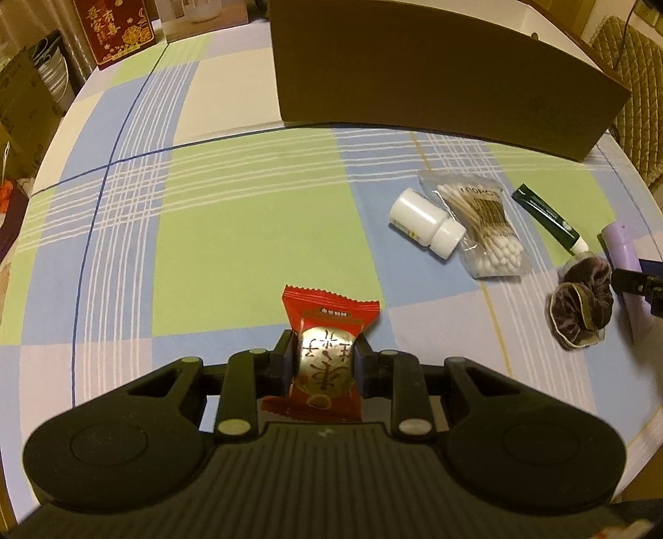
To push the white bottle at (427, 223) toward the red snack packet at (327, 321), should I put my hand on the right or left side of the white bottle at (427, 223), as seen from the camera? right
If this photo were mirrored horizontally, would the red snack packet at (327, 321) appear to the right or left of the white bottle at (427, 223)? right
